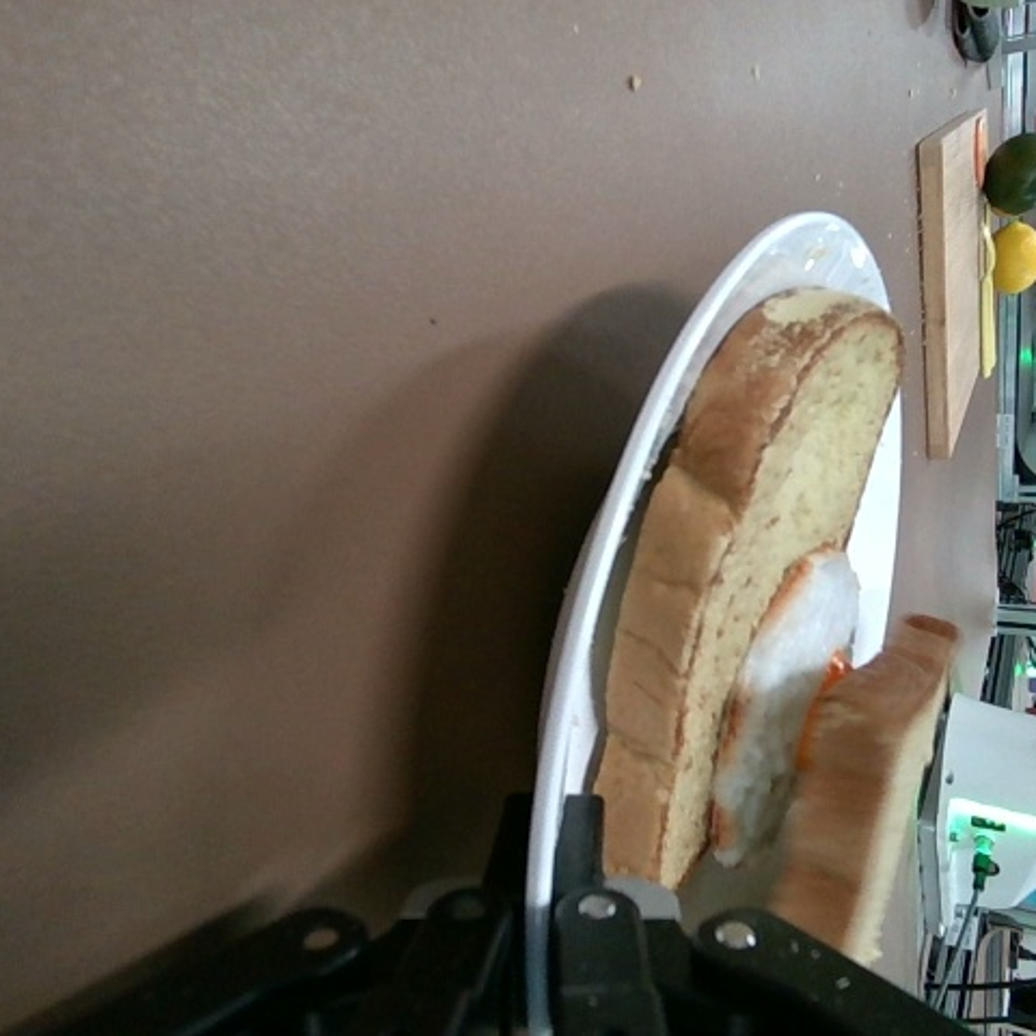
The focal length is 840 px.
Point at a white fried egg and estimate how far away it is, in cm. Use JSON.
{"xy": [782, 691], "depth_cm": 19.5}
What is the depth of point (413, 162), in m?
0.144
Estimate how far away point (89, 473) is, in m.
0.099
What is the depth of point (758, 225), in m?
0.293
